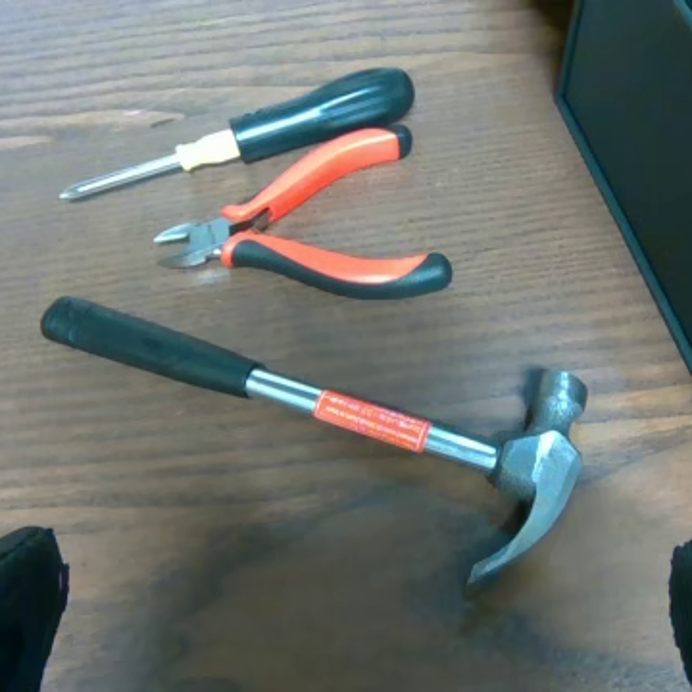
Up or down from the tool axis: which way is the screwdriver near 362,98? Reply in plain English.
In the end effector's frame, the vertical direction toward the screwdriver near 362,98 is up.
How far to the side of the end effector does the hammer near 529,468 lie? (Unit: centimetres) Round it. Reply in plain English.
Lining my fingers up with the hammer near 529,468 takes a sideways move of 4 cm to the right.
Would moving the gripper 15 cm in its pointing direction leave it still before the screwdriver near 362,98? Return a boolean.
True
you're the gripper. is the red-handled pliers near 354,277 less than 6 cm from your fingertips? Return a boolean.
False
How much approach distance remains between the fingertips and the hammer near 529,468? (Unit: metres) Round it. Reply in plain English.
In the pointing direction, the distance still to close between the jaws and the hammer near 529,468 is 0.07 m.
